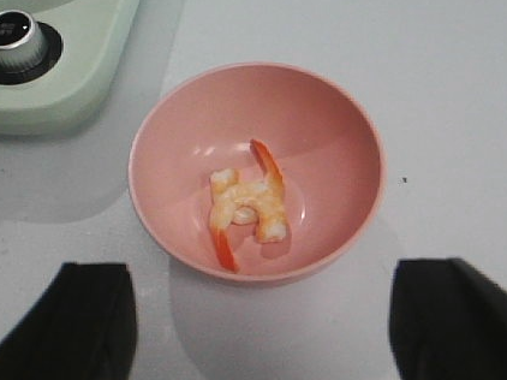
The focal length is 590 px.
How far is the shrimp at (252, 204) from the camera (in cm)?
34.8
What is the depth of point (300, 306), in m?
0.330
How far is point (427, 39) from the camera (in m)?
0.438
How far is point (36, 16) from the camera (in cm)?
37.4
